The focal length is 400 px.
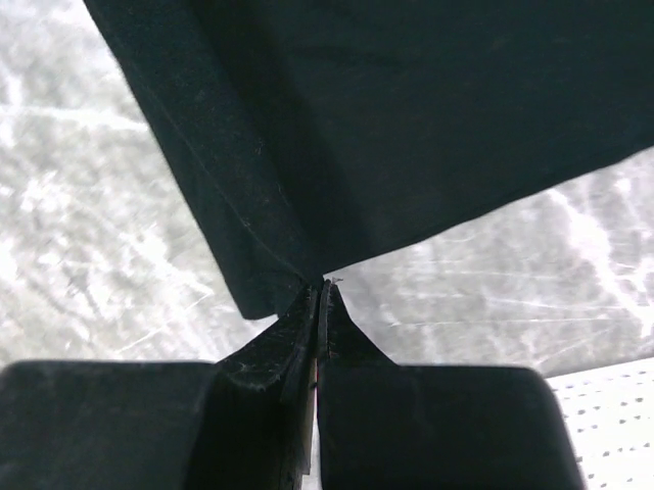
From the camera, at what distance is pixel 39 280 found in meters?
0.21

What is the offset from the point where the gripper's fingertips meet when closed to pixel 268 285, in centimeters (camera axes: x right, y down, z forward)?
(-2.7, 0.2, 4.5)

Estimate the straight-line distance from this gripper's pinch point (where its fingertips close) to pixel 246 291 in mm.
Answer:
62

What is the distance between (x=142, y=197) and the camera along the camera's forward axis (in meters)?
0.20

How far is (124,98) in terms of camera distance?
180 mm

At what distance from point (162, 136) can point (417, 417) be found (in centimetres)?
18.3

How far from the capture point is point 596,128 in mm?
195

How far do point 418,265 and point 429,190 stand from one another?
0.147 feet

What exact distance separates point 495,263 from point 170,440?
21.7cm

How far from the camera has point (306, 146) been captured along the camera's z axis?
0.18 m

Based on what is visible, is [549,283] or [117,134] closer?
[117,134]

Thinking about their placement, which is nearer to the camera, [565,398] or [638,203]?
[638,203]

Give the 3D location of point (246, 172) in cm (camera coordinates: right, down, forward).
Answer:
(-3.7, -3.0, 17.1)

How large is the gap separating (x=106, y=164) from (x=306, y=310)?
13.8 centimetres

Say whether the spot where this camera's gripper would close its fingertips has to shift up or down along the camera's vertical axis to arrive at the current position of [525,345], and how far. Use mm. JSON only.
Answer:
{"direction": "down", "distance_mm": 44}

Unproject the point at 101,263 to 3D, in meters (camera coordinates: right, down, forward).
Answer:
(-0.121, 0.011, 0.206)

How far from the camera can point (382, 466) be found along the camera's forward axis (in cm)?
2.9

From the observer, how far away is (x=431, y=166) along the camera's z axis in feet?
0.63

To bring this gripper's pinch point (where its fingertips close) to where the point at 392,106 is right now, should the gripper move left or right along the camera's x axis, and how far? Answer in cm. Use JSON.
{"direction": "right", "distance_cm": 3.1}

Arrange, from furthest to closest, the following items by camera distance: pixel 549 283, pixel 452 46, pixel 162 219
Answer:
1. pixel 549 283
2. pixel 162 219
3. pixel 452 46

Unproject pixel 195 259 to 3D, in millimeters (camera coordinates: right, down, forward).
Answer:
(-73, 9, 209)

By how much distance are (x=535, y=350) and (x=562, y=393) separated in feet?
0.13

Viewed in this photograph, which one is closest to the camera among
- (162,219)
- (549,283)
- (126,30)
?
(126,30)

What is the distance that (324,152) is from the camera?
0.600 feet

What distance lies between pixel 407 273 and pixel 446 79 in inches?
3.92

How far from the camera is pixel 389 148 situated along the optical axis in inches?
7.35
